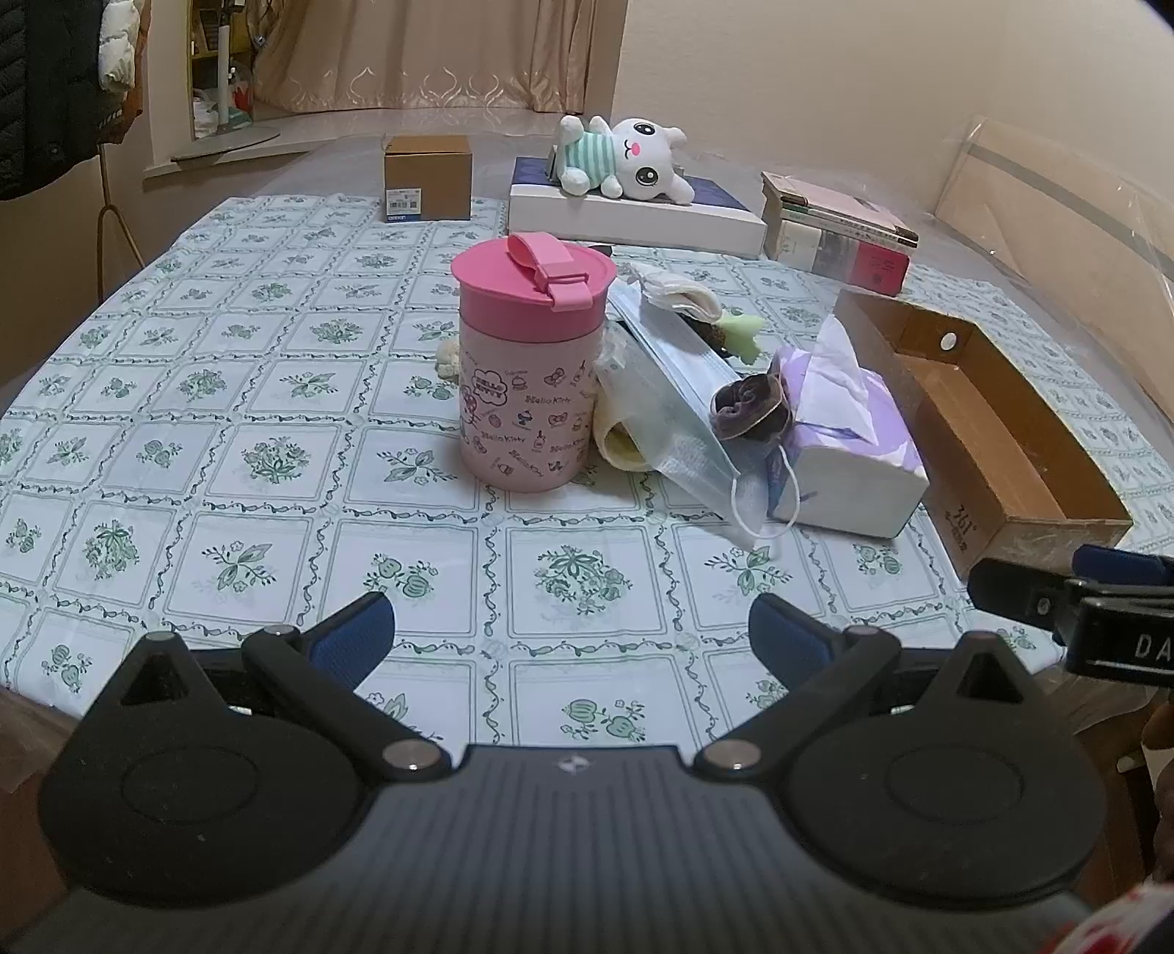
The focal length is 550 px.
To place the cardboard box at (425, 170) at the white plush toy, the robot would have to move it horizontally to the right in the image.
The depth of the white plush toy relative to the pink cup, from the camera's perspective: farther.
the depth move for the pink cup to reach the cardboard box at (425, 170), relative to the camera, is farther
